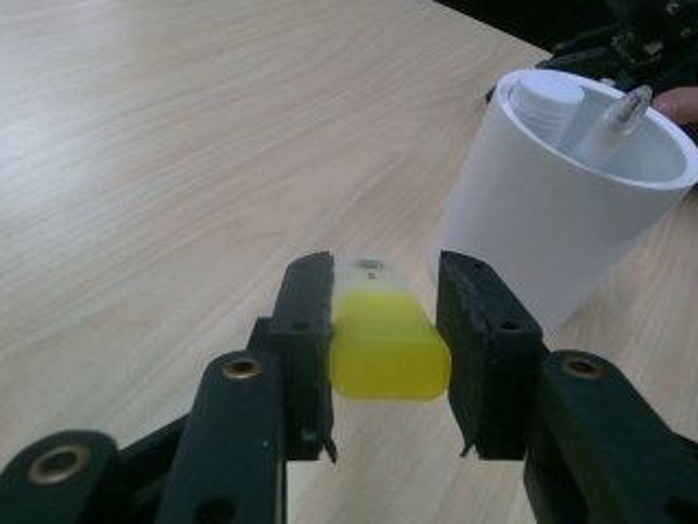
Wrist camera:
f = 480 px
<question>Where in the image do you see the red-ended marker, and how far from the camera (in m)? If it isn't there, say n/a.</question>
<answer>n/a</answer>
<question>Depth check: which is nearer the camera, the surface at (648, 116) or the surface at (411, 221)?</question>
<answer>surface at (648, 116)</answer>
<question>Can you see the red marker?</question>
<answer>no</answer>
